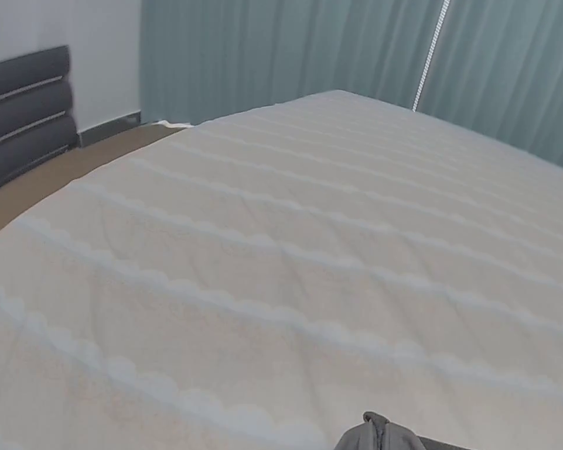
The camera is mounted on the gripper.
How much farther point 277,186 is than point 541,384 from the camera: 9.2 in.
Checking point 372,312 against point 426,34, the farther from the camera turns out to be point 426,34.
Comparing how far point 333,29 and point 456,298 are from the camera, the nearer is point 456,298.
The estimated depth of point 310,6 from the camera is 53.3 in.
